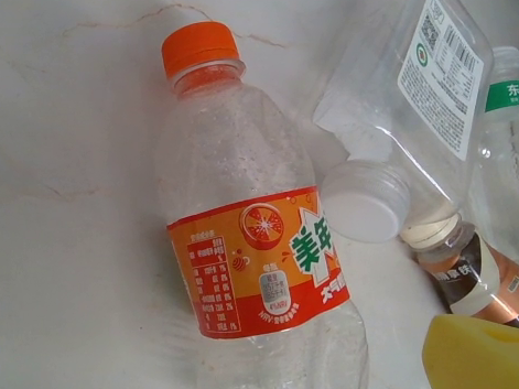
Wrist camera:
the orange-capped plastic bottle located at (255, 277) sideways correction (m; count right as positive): +0.015
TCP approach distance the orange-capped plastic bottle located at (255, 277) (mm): 38
